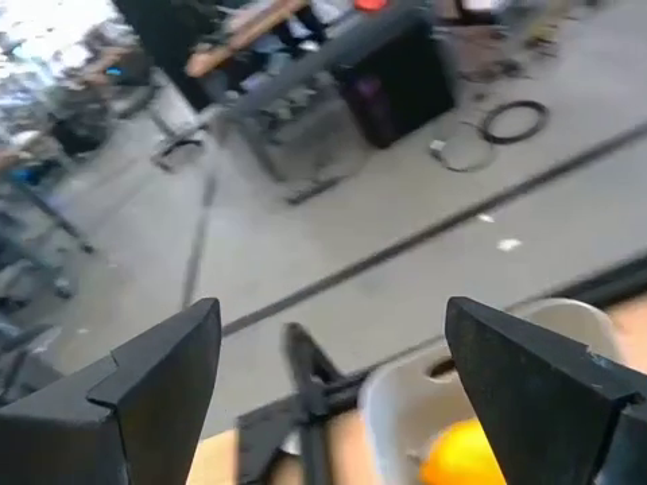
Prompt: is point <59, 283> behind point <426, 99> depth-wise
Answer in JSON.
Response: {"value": true}

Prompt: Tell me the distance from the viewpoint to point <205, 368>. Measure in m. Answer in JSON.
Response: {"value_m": 0.09}

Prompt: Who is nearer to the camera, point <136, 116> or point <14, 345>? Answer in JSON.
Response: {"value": "point <14, 345>"}

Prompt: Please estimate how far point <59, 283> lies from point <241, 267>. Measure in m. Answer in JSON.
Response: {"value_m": 1.83}

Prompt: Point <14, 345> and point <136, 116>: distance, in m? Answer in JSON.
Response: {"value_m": 2.72}

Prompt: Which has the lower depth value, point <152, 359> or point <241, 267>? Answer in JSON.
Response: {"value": "point <152, 359>"}

